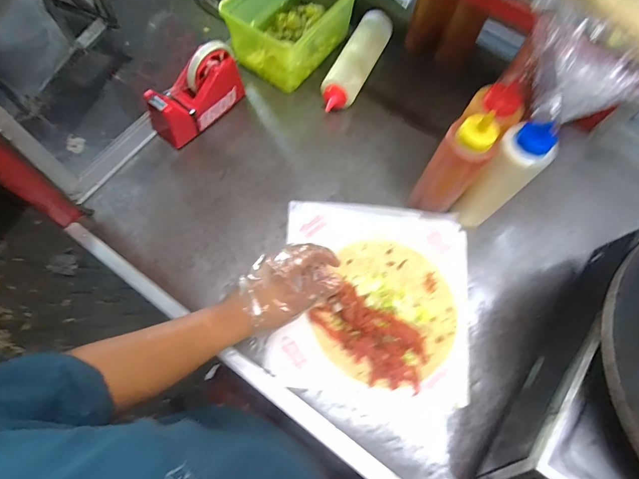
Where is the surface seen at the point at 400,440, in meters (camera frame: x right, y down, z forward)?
(0.103, 0.256, 0.456)

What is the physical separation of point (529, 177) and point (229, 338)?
0.407 m

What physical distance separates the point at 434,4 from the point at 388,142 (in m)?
0.245

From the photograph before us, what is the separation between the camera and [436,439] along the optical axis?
0.460 metres

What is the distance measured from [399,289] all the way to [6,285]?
178.7 cm

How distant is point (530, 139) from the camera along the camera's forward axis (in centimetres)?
41.7

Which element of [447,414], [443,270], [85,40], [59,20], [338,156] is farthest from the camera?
[85,40]

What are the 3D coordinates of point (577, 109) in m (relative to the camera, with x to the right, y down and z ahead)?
(0.221, -0.111, 0.323)

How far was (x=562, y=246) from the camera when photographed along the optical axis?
57.7 centimetres

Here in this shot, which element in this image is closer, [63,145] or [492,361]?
[492,361]

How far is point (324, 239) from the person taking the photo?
0.539 m

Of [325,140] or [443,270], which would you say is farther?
[325,140]

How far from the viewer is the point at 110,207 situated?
554 millimetres

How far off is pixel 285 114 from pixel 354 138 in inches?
5.08

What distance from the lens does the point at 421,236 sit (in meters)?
0.546

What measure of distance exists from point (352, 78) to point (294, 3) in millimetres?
235

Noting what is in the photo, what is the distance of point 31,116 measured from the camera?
1.537 meters

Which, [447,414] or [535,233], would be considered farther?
[535,233]

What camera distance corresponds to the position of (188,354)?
0.410m

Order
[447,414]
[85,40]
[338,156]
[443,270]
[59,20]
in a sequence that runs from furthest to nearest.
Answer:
[85,40] > [59,20] > [338,156] > [443,270] > [447,414]

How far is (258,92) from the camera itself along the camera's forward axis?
2.144 feet

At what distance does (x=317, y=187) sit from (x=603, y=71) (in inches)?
14.38

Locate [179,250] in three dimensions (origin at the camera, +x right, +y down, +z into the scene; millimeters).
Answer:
(-210, 18, 534)
